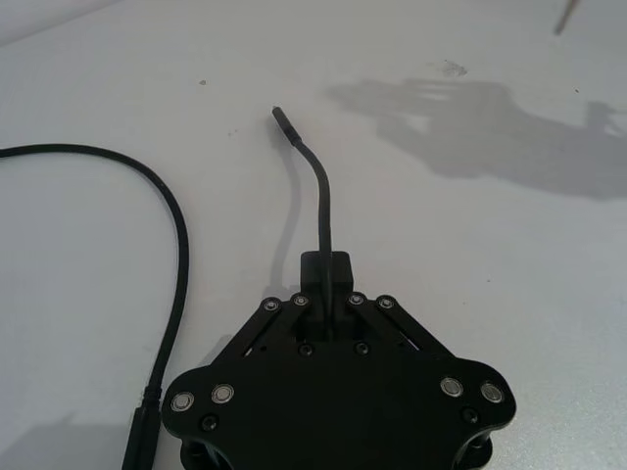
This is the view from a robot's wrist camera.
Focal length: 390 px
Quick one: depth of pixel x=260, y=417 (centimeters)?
9.3 centimeters
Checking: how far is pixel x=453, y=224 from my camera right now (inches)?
9.3 inches
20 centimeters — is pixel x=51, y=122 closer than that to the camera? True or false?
false
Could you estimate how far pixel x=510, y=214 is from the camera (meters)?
0.241 meters
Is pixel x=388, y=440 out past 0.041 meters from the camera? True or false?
true
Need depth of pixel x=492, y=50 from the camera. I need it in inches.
13.6 inches
